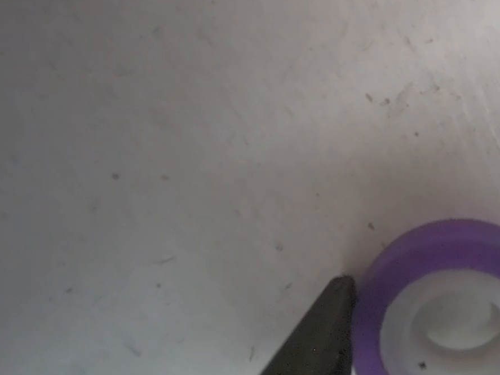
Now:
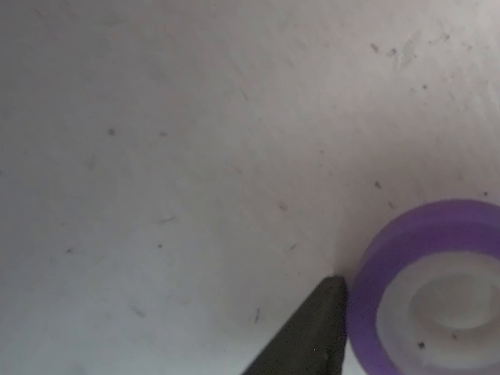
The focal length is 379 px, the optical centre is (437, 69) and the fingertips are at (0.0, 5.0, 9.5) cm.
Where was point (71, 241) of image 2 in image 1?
[71, 280]
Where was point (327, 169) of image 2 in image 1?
[323, 211]
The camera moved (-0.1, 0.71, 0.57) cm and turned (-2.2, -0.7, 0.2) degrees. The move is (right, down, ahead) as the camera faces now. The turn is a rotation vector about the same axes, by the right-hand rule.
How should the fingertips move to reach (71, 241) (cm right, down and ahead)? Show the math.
Match in image 1: (71, 280)
Lens distortion: small, but non-square pixels can throw off triangulation
Depth by eye: about 9.5 cm
Right of the camera: about -9.3 cm
Down from the camera: about 4.0 cm
From the fingertips = (right, down, depth) - fingertips = (-9.3, 4.0, 9.5) - (0.0, 5.0, 9.5) = (-9.3, -1.0, 0.0) cm
If I closed now, would that point be between the fingertips? no
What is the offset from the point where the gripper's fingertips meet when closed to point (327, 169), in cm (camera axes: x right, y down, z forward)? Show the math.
Match in image 1: (323, 211)
Lens distortion: small, but non-square pixels can throw off triangulation
Depth by eye: about 8.8 cm
Right of the camera = (x - centre x) * depth / focal length = (327 - 437) * 8.8 / 379 = -2.6 cm
Down from the camera = (y - centre y) * depth / focal length = (169 - 69) * 8.8 / 379 = 2.3 cm
From the fingertips = (right, down, depth) - fingertips = (-2.6, 2.3, 8.8) - (0.0, 5.0, 9.5) = (-2.6, -2.7, -0.7) cm
If I closed now, would that point be between the fingertips? no
